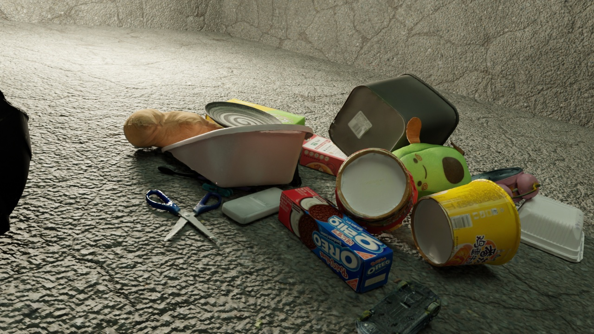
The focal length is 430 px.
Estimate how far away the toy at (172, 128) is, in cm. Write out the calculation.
Edges: (123, 130), (221, 127)
Actual size ≈ 20.4 cm
Size in the image = √((221 − 123)² + (130 − 127)²) = 98 px
Depth = focal length × actual size ÷ size in the image = 430 × 20.4 ÷ 98 = 89.5 cm
